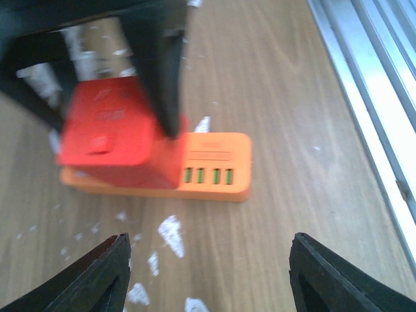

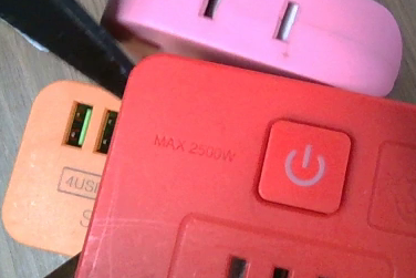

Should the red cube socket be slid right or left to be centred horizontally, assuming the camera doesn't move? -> left
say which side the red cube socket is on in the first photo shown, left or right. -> left
